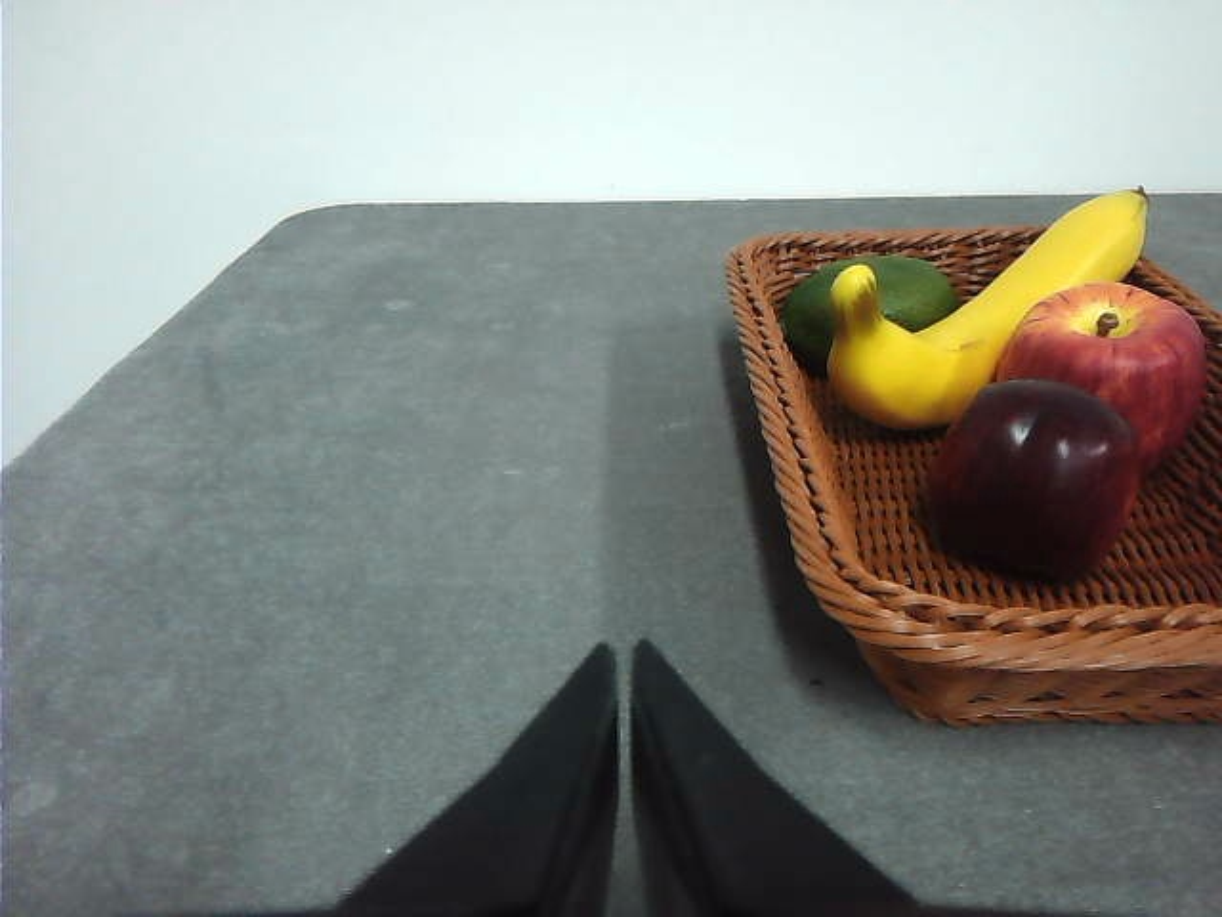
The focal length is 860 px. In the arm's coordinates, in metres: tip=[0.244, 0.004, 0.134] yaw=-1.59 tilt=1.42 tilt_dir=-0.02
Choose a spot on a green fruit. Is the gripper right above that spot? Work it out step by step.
Green fruit: pixel (900, 295)
Going straight down, the gripper lands: below the image
Offset right in the image ≈ 0.123 m
Offset up in the image ≈ 0.288 m
Image right, in the arm's axes = (cos(yaw), sin(yaw)) = (cos(-1.59), sin(-1.59)) = (-0.019, -1.000)
Image up, in the arm's axes = (-sin(yaw), cos(yaw)) = (1.000, -0.019)
Move = offset right × image right + offset up × image up = 0.123 × (-0.019, -1.000) + 0.288 × (1.000, -0.019) = (0.286, -0.128) m
Goal = tip + move = (0.244, 0.004) + (0.286, -0.128) = (0.530, -0.124) m
Distance to move = √(0.286² + (-0.128)²) = 0.313 m
Lined up (within 0.02 m)? 0.313 ≥ 0.02, so no
